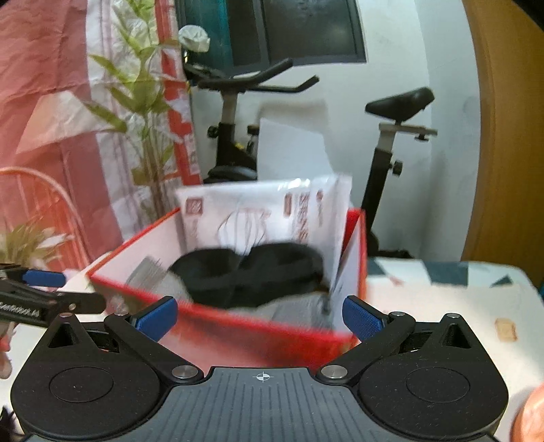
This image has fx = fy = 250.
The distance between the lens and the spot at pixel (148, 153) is 67.9 cm.
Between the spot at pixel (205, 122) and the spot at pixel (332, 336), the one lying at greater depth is the spot at pixel (205, 122).
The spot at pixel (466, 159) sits 49.2 cm from the camera.
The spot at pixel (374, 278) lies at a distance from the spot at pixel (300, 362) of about 28.3 cm.
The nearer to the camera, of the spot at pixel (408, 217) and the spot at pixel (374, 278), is the spot at pixel (374, 278).
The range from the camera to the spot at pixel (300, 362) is 17.4 cm.
